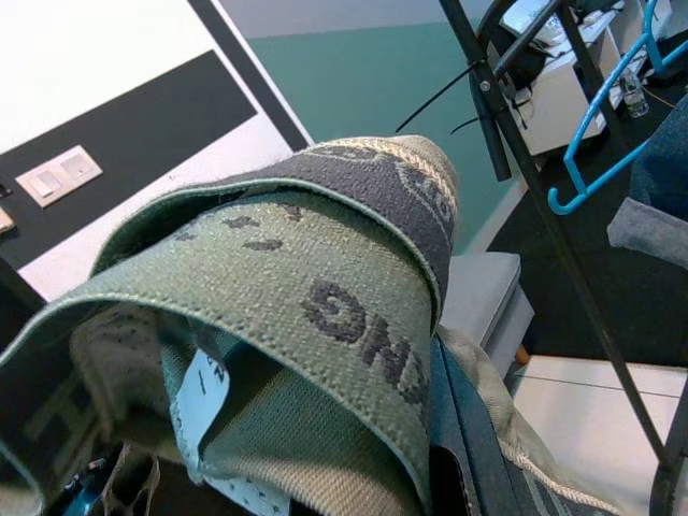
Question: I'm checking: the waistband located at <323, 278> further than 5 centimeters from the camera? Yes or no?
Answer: Yes.

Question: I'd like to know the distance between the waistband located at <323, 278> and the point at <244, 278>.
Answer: 1.1 centimeters.

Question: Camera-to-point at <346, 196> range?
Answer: 7.2 centimeters.

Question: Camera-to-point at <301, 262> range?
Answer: 6.4 centimeters.

